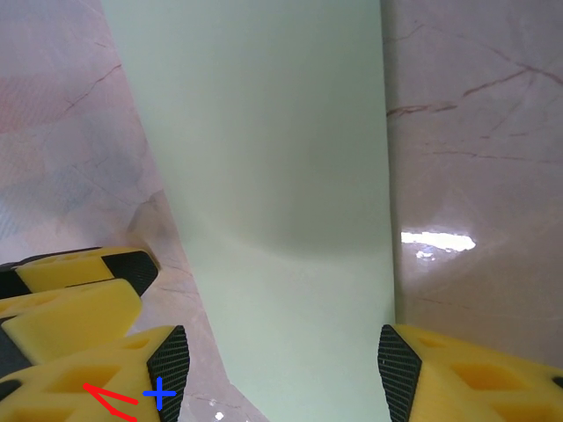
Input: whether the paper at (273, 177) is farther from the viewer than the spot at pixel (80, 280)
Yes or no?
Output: No
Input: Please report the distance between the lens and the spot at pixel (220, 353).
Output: 0.177m
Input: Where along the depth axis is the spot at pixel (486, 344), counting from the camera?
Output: 0.084m
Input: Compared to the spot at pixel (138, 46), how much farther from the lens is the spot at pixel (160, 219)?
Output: 0.041m
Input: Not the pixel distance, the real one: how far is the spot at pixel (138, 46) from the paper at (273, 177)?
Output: 0.064m
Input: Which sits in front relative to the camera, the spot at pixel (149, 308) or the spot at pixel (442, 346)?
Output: The spot at pixel (442, 346)
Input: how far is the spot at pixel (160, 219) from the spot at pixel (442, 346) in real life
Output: 0.121m
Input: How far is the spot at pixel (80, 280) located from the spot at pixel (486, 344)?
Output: 0.169m
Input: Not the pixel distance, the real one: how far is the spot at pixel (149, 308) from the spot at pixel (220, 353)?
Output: 0.061m
